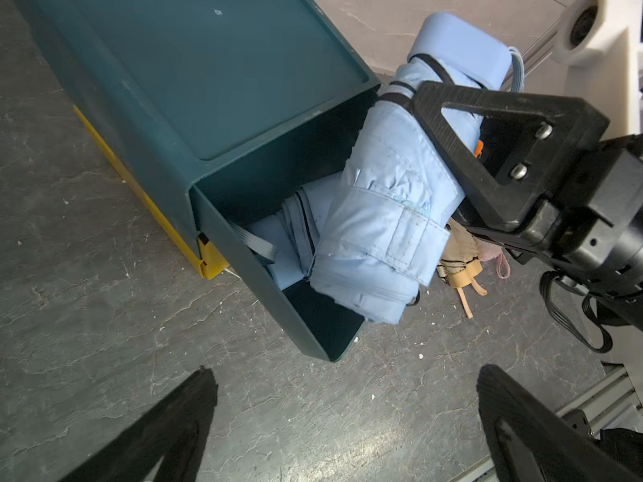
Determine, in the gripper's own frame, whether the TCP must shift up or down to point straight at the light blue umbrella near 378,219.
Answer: Move the gripper up.
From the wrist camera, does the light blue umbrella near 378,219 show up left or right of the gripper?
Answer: Confirmed: right.
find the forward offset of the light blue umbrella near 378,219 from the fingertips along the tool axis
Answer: 5.7cm or so.
